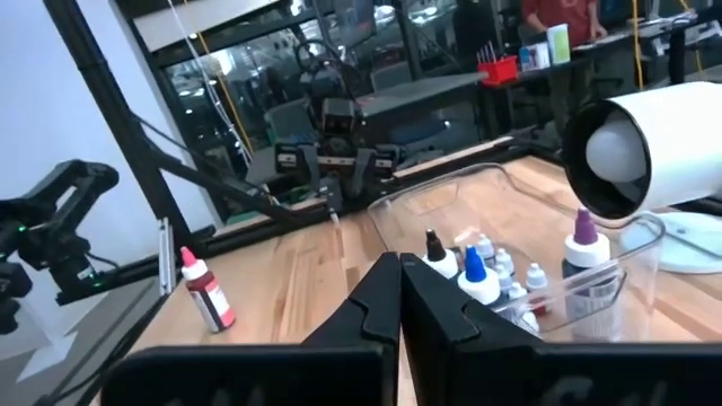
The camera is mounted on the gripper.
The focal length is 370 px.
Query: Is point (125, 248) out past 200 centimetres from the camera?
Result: Yes.
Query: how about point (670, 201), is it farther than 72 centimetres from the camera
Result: No.
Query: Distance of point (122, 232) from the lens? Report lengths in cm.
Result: Approximately 293.8 centimetres.
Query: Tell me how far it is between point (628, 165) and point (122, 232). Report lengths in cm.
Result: Approximately 343.8 centimetres.
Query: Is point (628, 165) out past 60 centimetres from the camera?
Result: No.
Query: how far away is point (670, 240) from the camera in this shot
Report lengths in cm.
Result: Approximately 37.1 centimetres.
